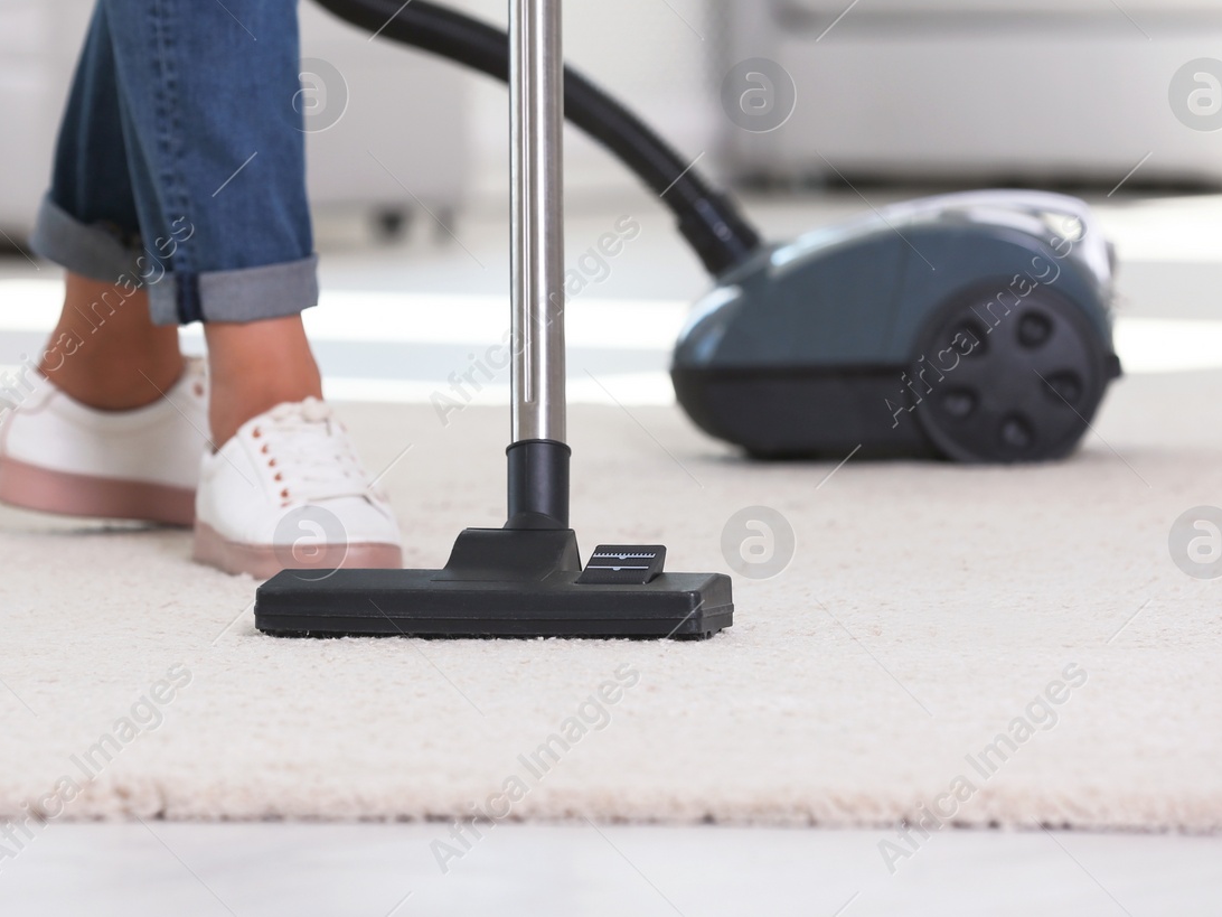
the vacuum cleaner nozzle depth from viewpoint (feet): 6
